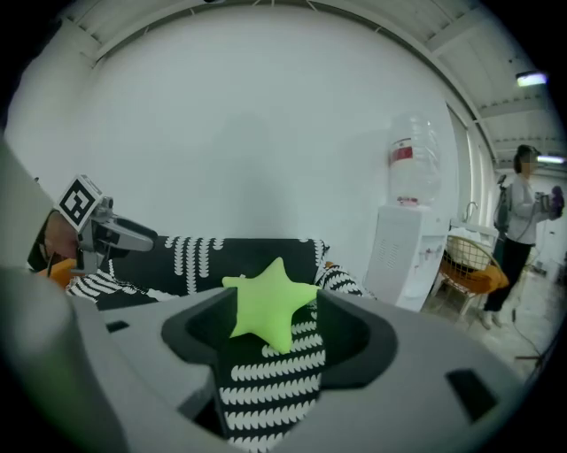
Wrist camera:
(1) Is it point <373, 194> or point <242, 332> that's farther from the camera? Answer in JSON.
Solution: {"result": "point <373, 194>"}
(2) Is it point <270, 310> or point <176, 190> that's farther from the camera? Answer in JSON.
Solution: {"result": "point <176, 190>"}
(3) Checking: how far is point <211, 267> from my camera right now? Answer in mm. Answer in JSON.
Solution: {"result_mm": 546}
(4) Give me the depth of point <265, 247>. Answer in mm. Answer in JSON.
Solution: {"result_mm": 588}
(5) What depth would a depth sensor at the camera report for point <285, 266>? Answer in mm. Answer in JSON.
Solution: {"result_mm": 568}
